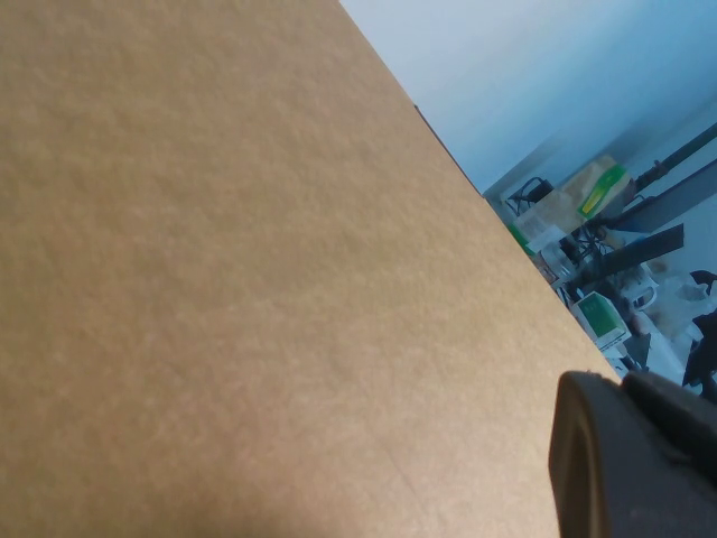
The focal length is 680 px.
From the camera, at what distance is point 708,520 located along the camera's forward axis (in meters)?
0.071

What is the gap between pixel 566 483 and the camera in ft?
0.356

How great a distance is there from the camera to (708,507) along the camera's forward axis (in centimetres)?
7.4

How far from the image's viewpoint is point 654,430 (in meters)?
0.093

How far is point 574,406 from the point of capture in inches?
4.13

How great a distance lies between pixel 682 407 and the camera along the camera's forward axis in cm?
9.8

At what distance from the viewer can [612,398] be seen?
102 mm

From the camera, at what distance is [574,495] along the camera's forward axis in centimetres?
10.4

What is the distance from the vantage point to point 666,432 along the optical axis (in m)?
0.093
